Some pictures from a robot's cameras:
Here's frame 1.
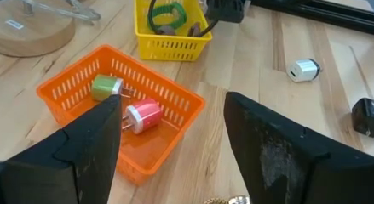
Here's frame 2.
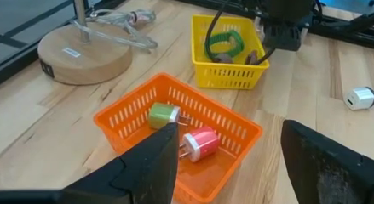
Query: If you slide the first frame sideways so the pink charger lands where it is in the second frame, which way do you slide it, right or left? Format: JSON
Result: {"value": "right"}
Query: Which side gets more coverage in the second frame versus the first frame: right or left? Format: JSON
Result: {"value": "left"}
